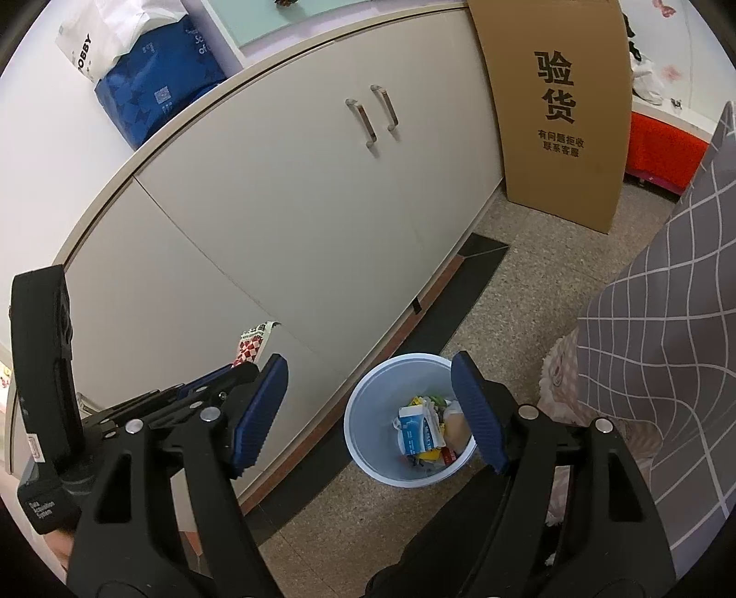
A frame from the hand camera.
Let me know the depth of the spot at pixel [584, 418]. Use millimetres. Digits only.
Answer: 290
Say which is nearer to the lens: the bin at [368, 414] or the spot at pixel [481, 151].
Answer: bin at [368, 414]
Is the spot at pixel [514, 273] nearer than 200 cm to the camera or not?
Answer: yes
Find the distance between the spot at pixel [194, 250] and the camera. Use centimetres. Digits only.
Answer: 35.1
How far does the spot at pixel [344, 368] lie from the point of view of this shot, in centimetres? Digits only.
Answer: 70.9
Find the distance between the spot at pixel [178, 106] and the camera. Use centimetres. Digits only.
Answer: 35.3
